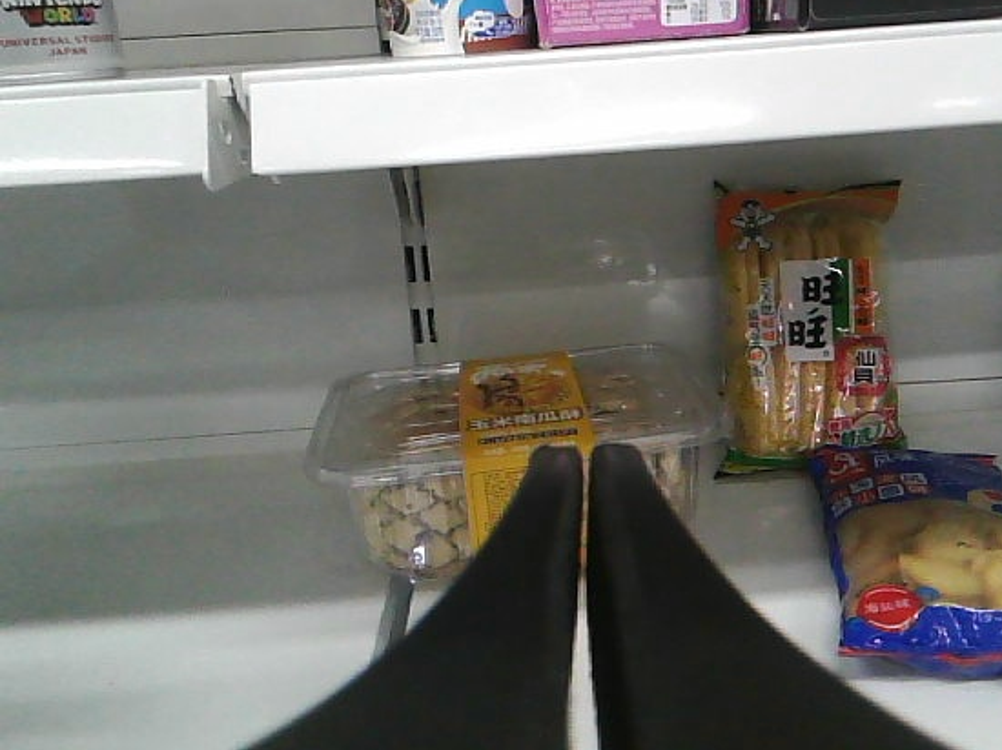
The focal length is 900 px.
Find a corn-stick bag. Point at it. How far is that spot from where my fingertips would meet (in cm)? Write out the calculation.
Where the fingertips would meet: at (585, 516), depth ≈ 12.0 cm
Corn-stick bag: at (807, 355), depth ≈ 62.3 cm
Ahead = object depth − fingertip depth = 62.3 − 12.0 = 50.3 cm
Right of the fingertips ≈ 15.4 cm
Down from the fingertips ≈ 1.4 cm
Distance = √(ahead² + right² + down²) = √(50.3² + 15.4² + 1.4²) = 52.6 cm
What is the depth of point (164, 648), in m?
0.493
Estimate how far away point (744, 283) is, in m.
0.632
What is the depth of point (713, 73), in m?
0.270
